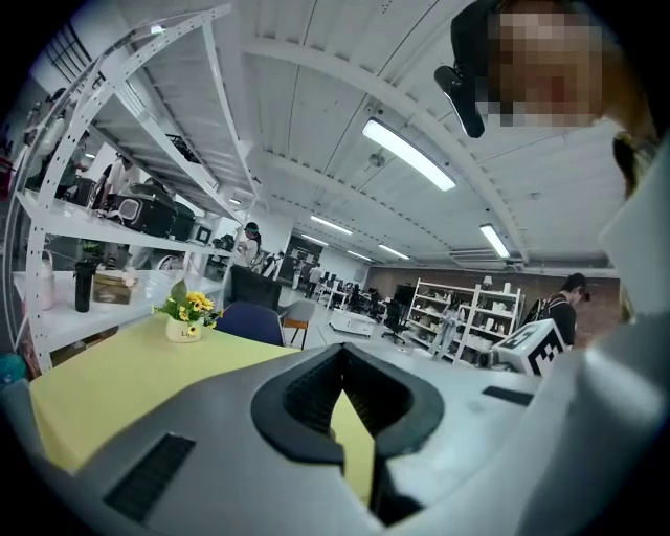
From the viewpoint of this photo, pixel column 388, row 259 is 5.11 metres away.
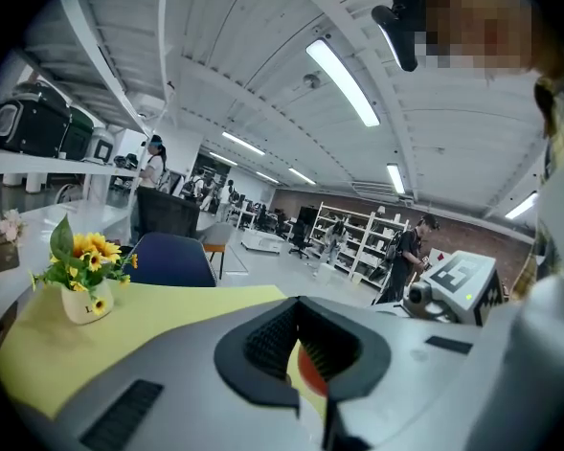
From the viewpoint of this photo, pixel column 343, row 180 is 4.16 metres away.
